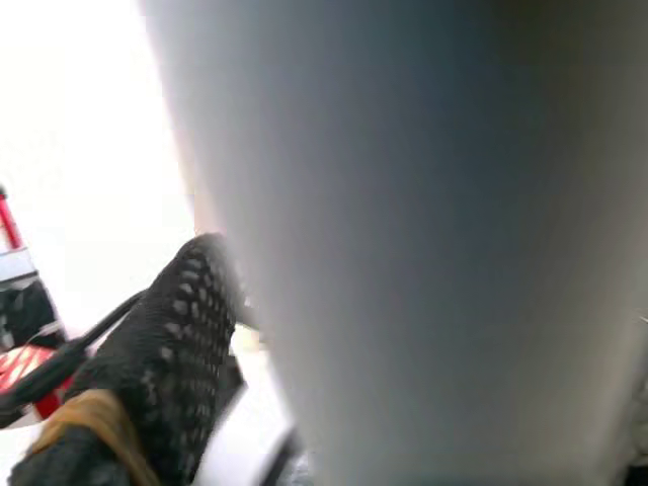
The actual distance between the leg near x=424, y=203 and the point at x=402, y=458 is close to 4.7 centimetres.
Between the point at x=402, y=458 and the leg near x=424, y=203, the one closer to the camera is the leg near x=424, y=203.
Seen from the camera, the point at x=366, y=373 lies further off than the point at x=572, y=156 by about 2.5 centimetres.
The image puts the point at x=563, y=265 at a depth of 4.6 centimetres.
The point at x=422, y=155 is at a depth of 3.9 centimetres.
